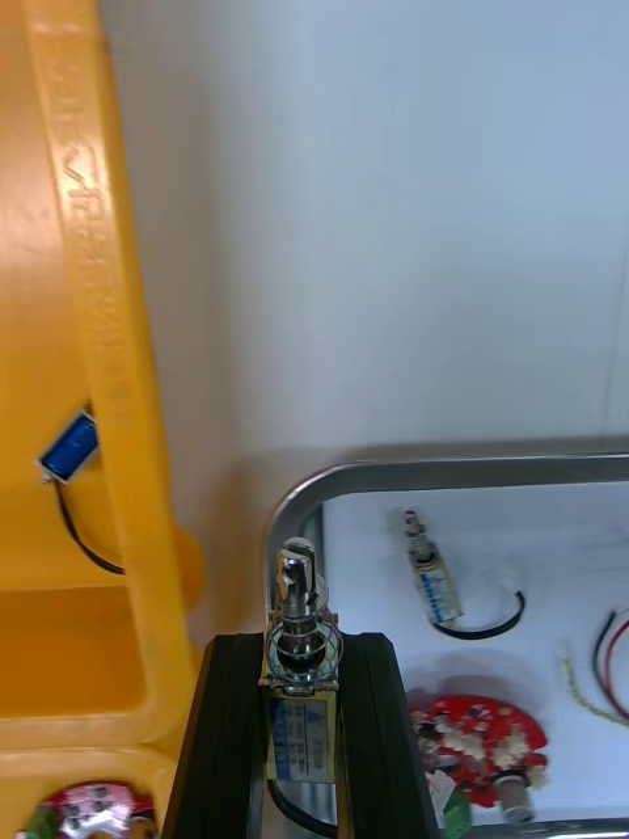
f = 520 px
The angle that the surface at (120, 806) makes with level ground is 11°.
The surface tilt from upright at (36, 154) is 89°.
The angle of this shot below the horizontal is 73°.
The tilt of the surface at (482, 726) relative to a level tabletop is 6°.
